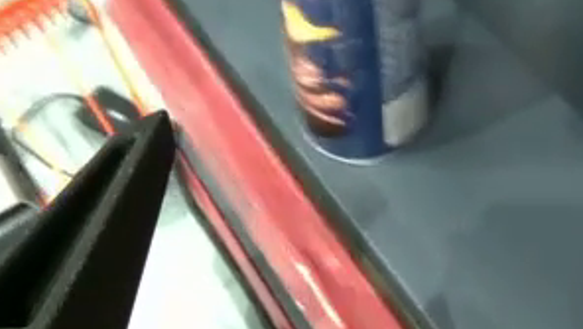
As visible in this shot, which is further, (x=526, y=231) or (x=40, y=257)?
(x=526, y=231)

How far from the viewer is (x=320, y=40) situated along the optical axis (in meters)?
0.230

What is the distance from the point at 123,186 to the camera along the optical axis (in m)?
0.102

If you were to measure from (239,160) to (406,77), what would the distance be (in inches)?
4.91

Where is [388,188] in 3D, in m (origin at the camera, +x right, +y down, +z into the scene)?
(0.046, 0.011, 0.299)

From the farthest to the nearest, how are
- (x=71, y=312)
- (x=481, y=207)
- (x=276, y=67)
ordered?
(x=276, y=67) → (x=481, y=207) → (x=71, y=312)

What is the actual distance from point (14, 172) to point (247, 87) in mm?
229

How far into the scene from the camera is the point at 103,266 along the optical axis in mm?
95

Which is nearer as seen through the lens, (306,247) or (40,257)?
(40,257)

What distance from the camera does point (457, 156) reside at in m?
0.301

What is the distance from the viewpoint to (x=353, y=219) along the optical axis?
0.967 feet

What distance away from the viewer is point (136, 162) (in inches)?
4.23

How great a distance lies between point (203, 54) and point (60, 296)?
0.943 feet

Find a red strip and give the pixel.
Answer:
(272, 251)

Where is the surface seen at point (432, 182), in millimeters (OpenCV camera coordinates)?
(66, 8, 297)

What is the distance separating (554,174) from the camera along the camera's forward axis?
11.30 inches

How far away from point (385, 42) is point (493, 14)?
14.0cm

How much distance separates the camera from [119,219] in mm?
101
